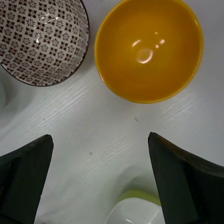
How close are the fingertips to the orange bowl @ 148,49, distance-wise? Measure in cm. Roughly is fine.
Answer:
14
